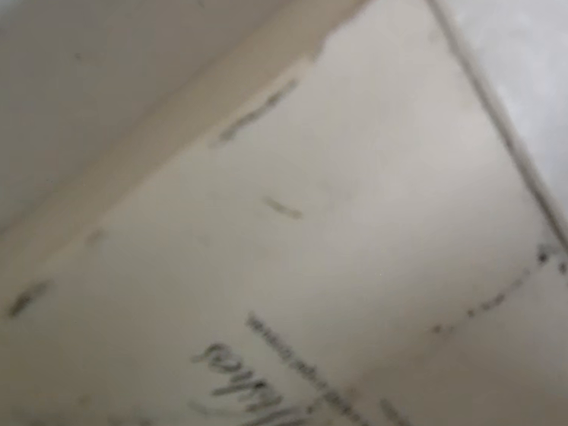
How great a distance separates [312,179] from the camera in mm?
55

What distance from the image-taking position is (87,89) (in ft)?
0.277

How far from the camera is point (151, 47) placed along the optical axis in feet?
0.267

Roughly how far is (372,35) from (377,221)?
19 millimetres

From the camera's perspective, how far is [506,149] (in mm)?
54

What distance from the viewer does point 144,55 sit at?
0.269ft

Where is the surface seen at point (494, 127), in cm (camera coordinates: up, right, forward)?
(0.9, 2.3, 5.3)

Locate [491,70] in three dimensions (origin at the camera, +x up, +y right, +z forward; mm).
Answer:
(14, 22, 50)

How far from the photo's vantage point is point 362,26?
49 mm

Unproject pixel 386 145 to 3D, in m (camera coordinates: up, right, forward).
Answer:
(0.007, 0.011, 0.053)

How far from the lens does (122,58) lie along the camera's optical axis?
0.082 m

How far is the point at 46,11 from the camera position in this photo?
7.9 cm

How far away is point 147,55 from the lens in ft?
0.269
